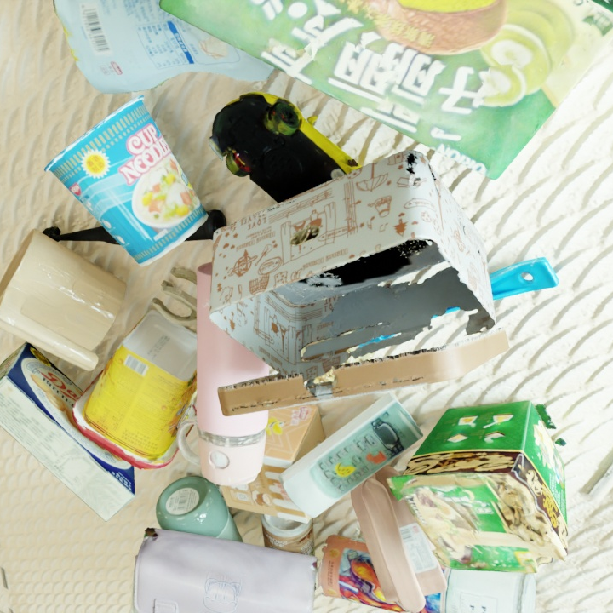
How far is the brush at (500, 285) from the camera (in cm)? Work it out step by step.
Edges: (308, 381), (558, 283)
Physical size parallel to the image plane ≈ 22.1 cm
Size in the image = √((558 − 308)² + (381 − 283)²) = 269 px
Focal length ≈ 780 px
Distance from the camera = focal length × physical size ÷ size in the image = 780 × 22.1 ÷ 269 = 64.1 cm
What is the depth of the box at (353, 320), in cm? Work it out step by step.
Edges: (210, 315), (484, 245)
Physical size parallel to the image plane ≈ 20.1 cm
Size in the image = √((484 − 210)² + (315 − 245)²) = 283 px
Distance from the camera = focal length × physical size ÷ size in the image = 780 × 20.1 ÷ 283 = 55.4 cm
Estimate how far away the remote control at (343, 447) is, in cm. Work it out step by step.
Edges: (291, 501), (409, 413)
Physical size parallel to the image plane ≈ 13.6 cm
Size in the image = √((409 − 291)² + (501 − 413)²) = 147 px
Distance from the camera = focal length × physical size ÷ size in the image = 780 × 13.6 ÷ 147 = 72.2 cm
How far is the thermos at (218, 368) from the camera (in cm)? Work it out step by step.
Edges: (208, 263), (243, 485)
Physical size parallel to the image plane ≈ 20.2 cm
Size in the image = √((243 − 208)² + (485 − 263)²) = 225 px
Distance from the camera = focal length × physical size ÷ size in the image = 780 × 20.2 ÷ 225 = 70.0 cm
